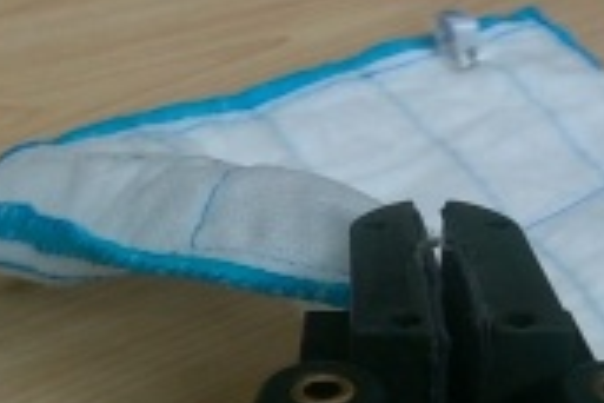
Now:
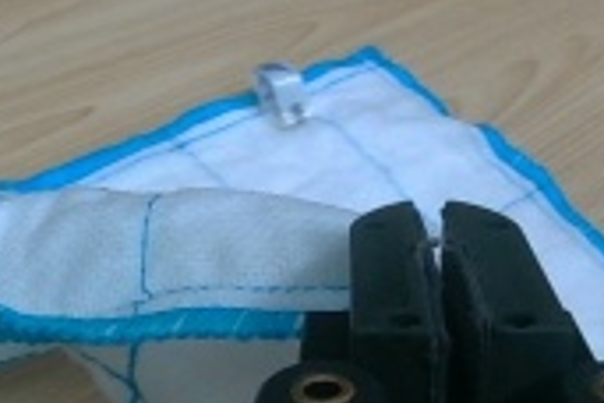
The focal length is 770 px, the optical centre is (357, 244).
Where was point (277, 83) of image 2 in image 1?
[456, 26]
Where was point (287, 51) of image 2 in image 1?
[457, 4]
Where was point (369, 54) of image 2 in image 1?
[530, 14]
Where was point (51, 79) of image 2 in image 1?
[249, 10]
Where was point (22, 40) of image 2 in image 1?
out of view
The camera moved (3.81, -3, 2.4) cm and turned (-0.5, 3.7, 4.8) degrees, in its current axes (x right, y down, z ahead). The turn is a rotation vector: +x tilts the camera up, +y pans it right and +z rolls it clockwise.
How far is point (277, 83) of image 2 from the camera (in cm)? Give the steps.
Match in image 1: (456, 26)
Lens distortion: small
Without the rotation = (456, 26) rotated by (0.5, -3.7, -4.8) degrees = (387, 15)
Disparity in x = 387 - 277 = 110 px
Pixels from centre = 387 - 357 = 30 px
Depth = (focal length * move right - pixels from centre * move ahead) / disparity = (770 * 3.81 - 30 * 2.4) / 110 = (2933.7 - 72) / 110 = 2861.7 / 110 = 26.0 cm
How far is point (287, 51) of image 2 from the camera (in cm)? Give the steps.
Match in image 1: (457, 4)
Lens distortion: small
Without the rotation = (457, 4) rotated by (0.5, -3.7, -4.8) degrees = (386, -8)
Disparity in x = 386 - 287 = 99 px
Pixels from centre = 386 - 357 = 29 px
Depth = (focal length * move right - pixels from centre * move ahead) / disparity = (770 * 3.81 - 29 * 2.4) / 99 = (2933.7 - 69.6) / 99 = 2864.1 / 99 = 28.9 cm
